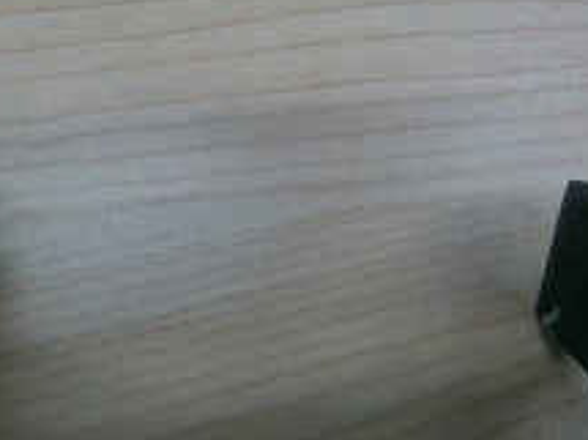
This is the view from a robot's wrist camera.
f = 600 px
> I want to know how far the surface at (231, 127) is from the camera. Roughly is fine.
Close to 11 cm.
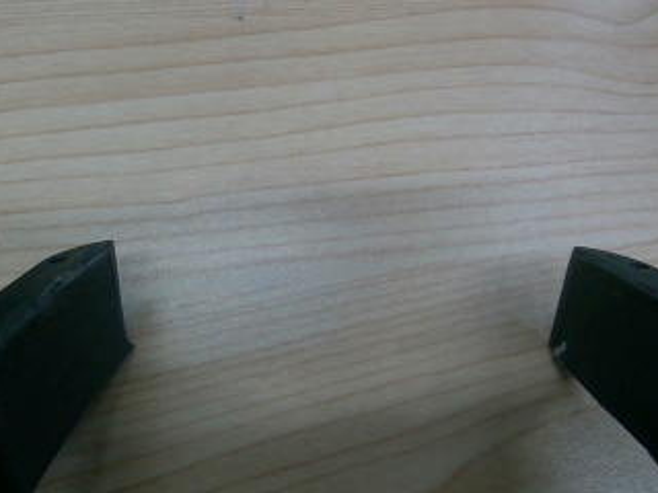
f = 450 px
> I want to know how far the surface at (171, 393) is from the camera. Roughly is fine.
Close to 9 cm.
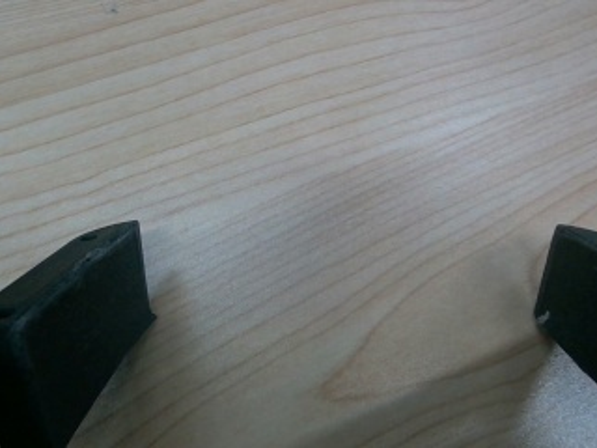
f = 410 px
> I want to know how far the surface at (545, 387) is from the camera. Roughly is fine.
Close to 9 cm.
